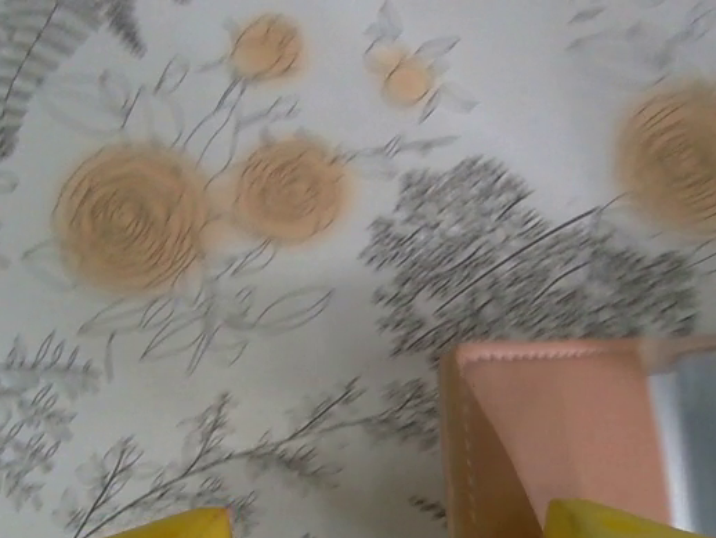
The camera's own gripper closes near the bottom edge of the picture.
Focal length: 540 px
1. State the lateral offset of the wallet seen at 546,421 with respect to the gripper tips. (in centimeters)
For the wallet seen at 546,421: 3.5cm to the right.
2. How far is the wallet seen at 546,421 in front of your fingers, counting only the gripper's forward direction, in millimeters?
Approx. 29mm.
